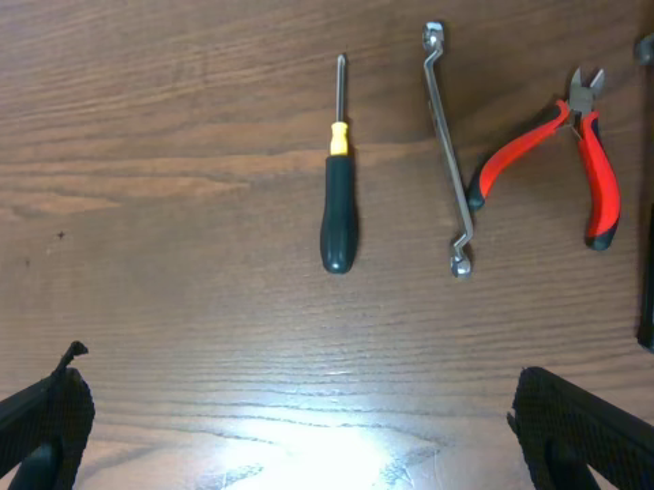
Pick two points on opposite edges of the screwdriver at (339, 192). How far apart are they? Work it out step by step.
Actual size ≈ 15.1 cm
Endpoints: (339, 56), (339, 274)
Apparent size = 274 − 56 = 218 px
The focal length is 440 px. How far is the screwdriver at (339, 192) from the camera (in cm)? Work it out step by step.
Depth = focal length × actual size ÷ apparent size = 440 × 15.1 ÷ 218 = 30.5 cm
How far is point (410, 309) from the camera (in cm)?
28.0
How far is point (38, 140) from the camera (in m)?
0.363
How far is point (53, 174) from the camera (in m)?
0.356
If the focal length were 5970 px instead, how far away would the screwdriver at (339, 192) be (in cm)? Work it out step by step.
Depth = focal length × actual size ÷ apparent size = 5970 × 15.1 ÷ 218 = 413.5 cm
